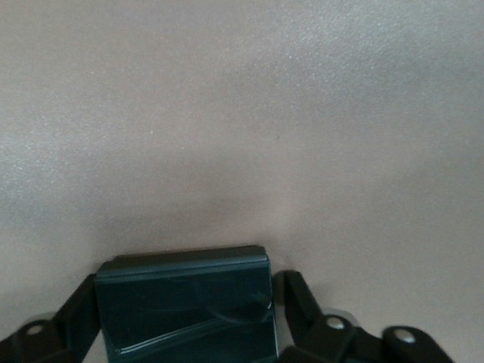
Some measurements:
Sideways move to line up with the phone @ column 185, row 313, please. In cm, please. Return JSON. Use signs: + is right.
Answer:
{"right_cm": -0.2}
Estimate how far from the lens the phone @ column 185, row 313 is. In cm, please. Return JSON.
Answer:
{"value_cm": 12.8}
